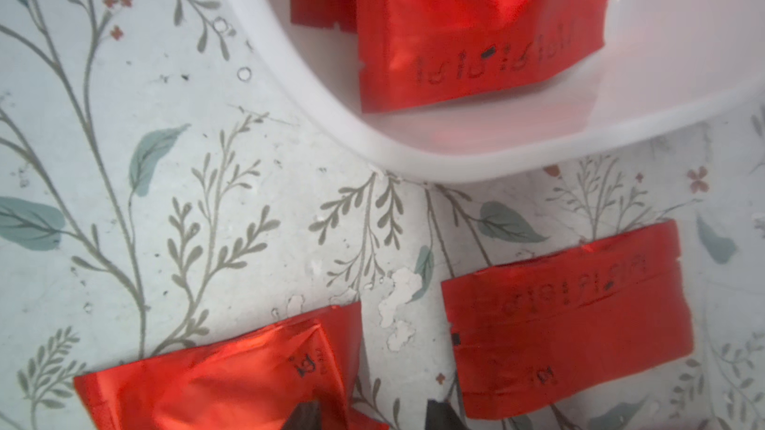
Q1. Grasp planning: width of the bag at pixel column 565, row 321?
[1] 1.4 cm
[2] 5.0 cm
[3] 2.1 cm
[4] 3.3 cm
A1. 2

Q2. From where this photo was taken, how far away is the bag at pixel column 565, row 321?
[1] 11.9 cm
[2] 24.8 cm
A2. 1

